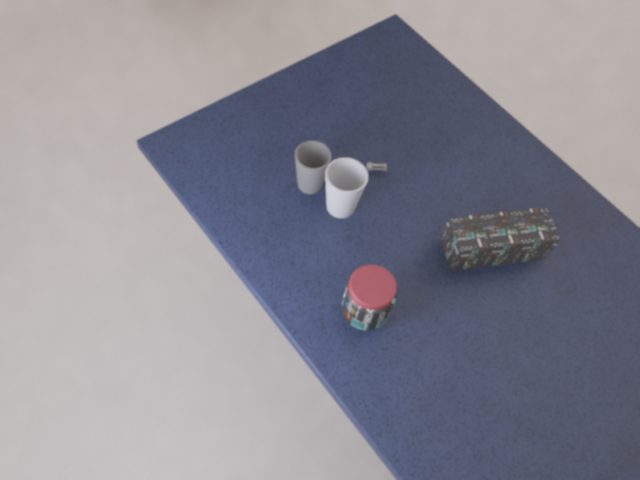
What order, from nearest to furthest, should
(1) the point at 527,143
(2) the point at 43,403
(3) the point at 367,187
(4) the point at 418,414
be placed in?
1. (4) the point at 418,414
2. (3) the point at 367,187
3. (1) the point at 527,143
4. (2) the point at 43,403

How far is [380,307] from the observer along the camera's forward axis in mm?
1036

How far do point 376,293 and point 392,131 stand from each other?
0.45 m

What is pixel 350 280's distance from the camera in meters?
1.05

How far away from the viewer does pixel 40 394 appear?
1.73 m

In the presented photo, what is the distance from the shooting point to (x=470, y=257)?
45.39 inches

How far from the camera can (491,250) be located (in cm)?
114.3

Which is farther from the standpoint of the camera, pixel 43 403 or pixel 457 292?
pixel 43 403

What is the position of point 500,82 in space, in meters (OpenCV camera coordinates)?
(0.711, -0.620, 2.494)

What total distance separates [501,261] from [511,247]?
2.06 inches

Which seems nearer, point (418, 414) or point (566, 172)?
point (418, 414)

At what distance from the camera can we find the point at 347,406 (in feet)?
3.42

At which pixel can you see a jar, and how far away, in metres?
(369, 297), 1.038 metres

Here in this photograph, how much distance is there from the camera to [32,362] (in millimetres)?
1777

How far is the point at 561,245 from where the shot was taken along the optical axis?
1239 millimetres

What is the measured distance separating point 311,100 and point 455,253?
0.48m

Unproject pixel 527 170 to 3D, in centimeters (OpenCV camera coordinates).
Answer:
(43.5, -14.6, 132.8)

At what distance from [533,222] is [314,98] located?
1.759 ft

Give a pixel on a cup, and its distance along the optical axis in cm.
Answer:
[345,180], 121.9 cm
